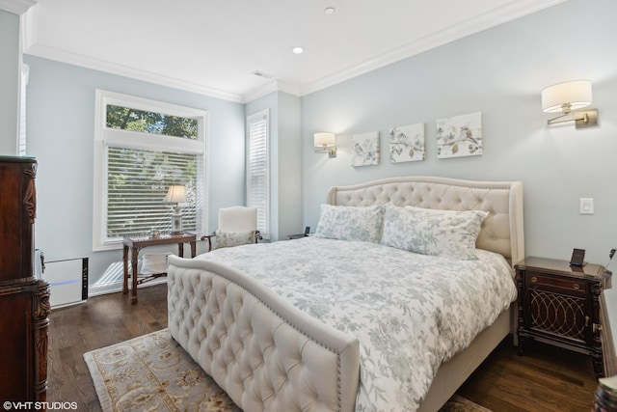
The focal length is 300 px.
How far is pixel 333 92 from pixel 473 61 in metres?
1.83

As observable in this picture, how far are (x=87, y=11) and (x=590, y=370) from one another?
491cm

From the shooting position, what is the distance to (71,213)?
11.5ft

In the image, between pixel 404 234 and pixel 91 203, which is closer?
pixel 404 234

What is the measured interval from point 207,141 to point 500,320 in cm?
424

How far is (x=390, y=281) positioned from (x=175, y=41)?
327cm

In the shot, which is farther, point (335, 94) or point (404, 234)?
point (335, 94)

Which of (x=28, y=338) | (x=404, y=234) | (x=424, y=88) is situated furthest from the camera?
(x=424, y=88)

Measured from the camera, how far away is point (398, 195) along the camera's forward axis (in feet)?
10.9

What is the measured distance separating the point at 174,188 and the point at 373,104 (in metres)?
2.78

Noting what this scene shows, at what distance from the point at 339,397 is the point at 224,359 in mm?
911

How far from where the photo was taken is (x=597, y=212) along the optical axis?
226cm

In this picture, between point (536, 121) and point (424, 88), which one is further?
point (424, 88)

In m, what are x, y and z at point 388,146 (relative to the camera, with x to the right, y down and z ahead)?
(0.95, -0.72, 3.59)

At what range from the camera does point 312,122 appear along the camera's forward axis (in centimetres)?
450

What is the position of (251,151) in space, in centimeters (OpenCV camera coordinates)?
(-94, -89, 492)

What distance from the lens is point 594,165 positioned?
7.46ft

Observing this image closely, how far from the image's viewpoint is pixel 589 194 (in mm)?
2291

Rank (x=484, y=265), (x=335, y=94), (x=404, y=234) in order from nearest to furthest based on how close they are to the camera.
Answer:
(x=484, y=265), (x=404, y=234), (x=335, y=94)

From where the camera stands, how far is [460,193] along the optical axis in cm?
286

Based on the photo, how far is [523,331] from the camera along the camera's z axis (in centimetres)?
226

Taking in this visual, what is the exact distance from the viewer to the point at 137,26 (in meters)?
2.92

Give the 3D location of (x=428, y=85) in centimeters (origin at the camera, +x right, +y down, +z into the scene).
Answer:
(129, -129, 321)
